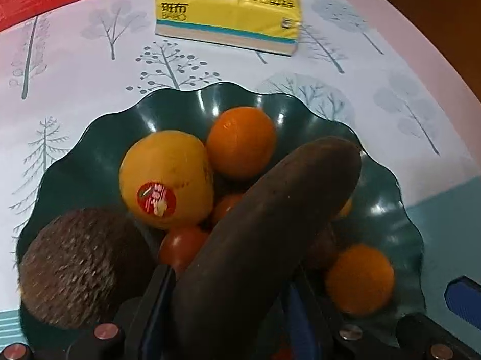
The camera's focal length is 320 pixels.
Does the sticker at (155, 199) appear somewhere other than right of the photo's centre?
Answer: yes
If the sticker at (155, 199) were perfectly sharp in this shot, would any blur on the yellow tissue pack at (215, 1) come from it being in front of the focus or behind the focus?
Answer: behind the focus
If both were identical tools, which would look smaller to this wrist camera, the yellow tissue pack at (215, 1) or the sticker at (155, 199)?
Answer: the yellow tissue pack
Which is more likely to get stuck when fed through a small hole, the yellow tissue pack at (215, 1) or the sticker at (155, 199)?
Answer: the yellow tissue pack
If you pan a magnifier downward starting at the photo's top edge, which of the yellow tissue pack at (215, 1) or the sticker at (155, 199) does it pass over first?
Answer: the yellow tissue pack
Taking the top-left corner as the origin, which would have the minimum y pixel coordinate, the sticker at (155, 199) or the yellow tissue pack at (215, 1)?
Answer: the yellow tissue pack
